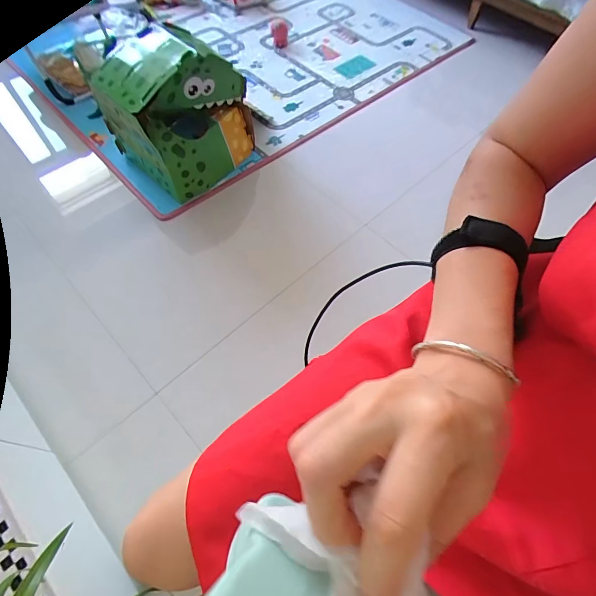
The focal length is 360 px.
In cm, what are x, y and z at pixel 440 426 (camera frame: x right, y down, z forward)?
(5.3, 4.7, 13.1)

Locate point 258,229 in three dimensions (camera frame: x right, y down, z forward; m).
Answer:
(-0.195, -0.333, 1.734)

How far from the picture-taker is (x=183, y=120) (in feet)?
4.03

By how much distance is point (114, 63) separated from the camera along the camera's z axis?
1.01 m

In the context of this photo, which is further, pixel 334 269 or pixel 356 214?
pixel 356 214

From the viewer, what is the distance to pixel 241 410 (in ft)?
3.11

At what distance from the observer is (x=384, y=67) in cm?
182.7

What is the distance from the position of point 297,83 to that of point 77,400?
5.198 feet

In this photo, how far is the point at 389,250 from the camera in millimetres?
1270

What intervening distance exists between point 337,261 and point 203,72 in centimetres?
70.8

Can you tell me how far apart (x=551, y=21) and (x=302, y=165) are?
170.0cm

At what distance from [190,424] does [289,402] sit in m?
0.62

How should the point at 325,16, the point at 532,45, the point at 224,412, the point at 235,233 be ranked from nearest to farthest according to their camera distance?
1. the point at 224,412
2. the point at 235,233
3. the point at 325,16
4. the point at 532,45

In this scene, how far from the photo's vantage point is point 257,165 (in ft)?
4.53

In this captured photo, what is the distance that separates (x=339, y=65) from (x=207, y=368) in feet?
5.38

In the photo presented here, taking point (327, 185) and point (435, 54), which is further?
point (435, 54)

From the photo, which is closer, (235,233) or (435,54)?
(235,233)

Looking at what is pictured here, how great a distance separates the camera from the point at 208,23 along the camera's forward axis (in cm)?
172.9

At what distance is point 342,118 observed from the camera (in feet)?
5.20

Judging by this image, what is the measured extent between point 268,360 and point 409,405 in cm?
92.9

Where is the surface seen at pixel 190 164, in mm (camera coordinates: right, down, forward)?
(-352, -440, 1168)

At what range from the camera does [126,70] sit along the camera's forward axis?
96.9cm

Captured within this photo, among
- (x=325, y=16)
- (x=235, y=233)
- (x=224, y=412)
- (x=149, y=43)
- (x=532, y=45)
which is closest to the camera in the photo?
(x=224, y=412)
